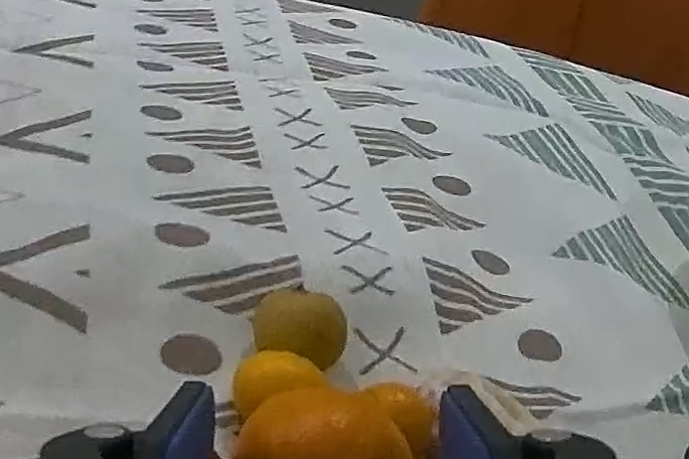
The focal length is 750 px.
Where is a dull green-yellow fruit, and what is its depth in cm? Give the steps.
Location: (297, 322)
Edges: (254, 310), (347, 339)
Size in pixels = √((347 − 254)² + (339 − 310)²) = 97 px
Real size ≈ 2.9 cm
Depth = focal length × real size ÷ size in pixels = 750 × 2.9 ÷ 97 = 22.4 cm
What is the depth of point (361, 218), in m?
0.29
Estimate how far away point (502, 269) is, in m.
0.30
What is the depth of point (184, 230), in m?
0.26
